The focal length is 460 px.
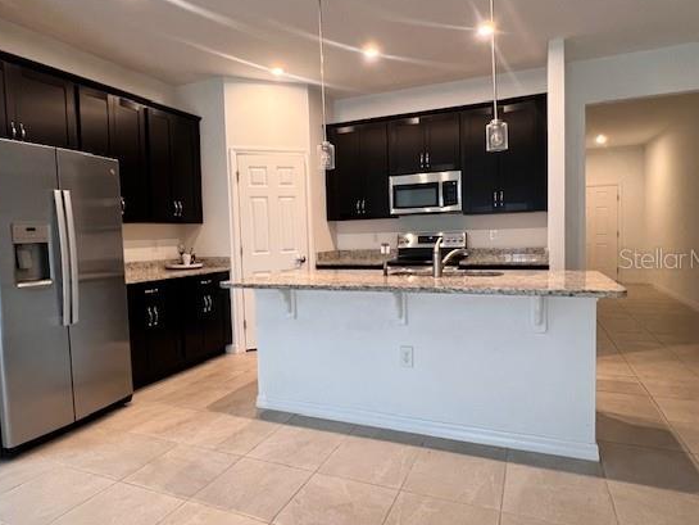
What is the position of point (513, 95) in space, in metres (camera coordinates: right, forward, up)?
(1.62, 4.60, 1.65)

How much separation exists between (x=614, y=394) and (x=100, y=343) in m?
3.54

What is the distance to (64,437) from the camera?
2.74 metres

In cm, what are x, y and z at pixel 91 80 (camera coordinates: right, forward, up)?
(-208, 360, 147)

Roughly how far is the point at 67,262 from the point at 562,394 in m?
2.88

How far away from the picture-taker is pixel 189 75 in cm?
432

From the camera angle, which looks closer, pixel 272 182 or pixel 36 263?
pixel 36 263

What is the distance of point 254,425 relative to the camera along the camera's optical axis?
2.89 meters

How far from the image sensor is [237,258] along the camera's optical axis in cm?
452

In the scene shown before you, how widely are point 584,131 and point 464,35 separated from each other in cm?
168

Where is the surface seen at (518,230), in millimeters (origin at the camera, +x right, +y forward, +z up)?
(1751, 4837, 335)

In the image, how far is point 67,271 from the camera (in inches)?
105

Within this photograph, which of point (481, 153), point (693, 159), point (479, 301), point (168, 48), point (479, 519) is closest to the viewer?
point (479, 519)

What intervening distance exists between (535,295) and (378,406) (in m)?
1.16

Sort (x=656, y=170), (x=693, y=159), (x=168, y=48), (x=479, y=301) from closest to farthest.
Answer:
1. (x=479, y=301)
2. (x=168, y=48)
3. (x=693, y=159)
4. (x=656, y=170)

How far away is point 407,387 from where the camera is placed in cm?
276

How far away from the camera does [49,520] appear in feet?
6.37

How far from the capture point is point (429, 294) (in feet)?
8.85

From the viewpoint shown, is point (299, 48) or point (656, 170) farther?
point (656, 170)

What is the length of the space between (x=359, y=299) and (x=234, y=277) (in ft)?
6.77

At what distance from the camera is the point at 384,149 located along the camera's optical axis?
4990 millimetres

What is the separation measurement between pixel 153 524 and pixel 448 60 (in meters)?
4.12
